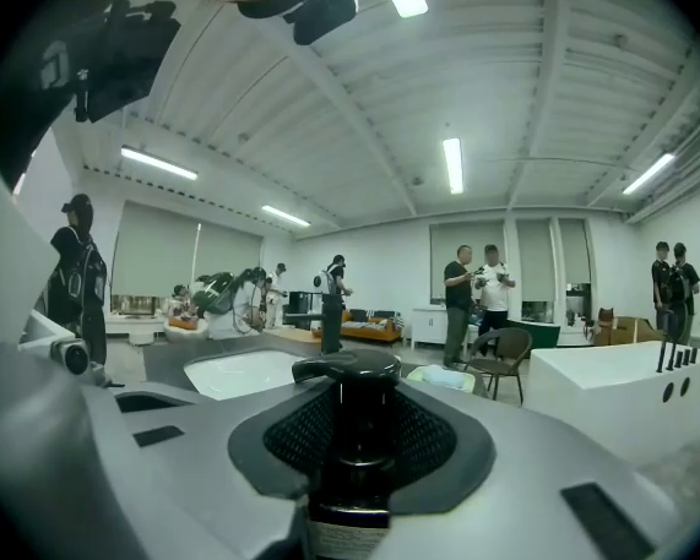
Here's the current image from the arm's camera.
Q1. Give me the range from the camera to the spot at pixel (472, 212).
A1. 3.24 m.

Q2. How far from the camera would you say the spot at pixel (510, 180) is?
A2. 2.18 m.

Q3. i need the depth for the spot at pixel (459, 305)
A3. 2.12 m.

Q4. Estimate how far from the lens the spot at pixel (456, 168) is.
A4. 1.90 m.

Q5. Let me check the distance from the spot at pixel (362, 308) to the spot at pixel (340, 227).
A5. 2.04 m.

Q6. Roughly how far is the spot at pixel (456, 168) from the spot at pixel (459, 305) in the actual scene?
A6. 1.73 m.

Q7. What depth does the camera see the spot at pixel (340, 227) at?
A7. 4.48 m.

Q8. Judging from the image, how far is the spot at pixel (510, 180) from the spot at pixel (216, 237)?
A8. 5.95 m.

